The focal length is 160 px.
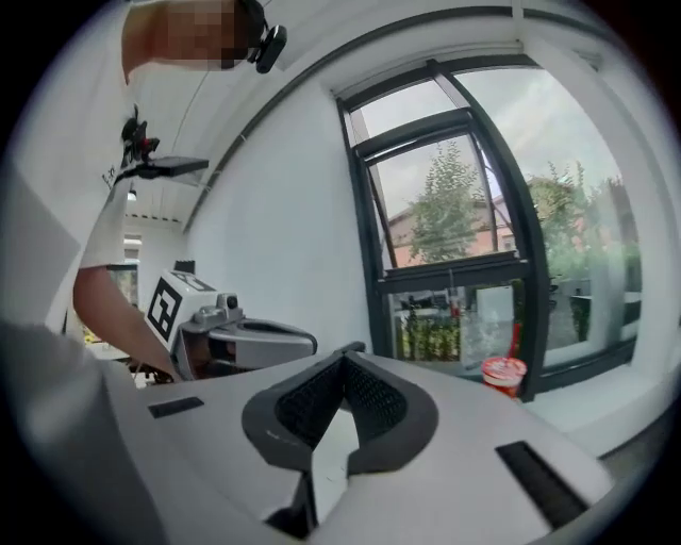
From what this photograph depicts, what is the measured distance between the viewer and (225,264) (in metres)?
1.237

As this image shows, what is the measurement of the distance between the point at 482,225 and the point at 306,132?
106.8 cm

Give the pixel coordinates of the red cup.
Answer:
(502, 374)

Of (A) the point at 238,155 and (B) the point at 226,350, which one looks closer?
(B) the point at 226,350

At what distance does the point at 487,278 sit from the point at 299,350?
76.1 centimetres

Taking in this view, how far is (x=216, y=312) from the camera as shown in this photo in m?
0.147

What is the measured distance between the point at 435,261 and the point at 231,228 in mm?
1520

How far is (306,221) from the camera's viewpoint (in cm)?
70.7

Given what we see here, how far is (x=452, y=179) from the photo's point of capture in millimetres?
673

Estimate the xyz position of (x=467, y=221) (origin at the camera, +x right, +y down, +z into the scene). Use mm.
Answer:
(609, -260, 649)

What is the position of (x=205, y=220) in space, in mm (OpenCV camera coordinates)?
(-1867, -740, 1743)

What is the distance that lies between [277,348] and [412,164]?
1060 mm

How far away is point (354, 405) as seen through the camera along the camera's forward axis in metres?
0.087

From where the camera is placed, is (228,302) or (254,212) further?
(254,212)

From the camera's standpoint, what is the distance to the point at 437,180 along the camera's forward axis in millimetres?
715

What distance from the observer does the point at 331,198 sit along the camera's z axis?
2.104 feet

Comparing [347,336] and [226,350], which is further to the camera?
[347,336]

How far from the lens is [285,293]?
0.775 meters
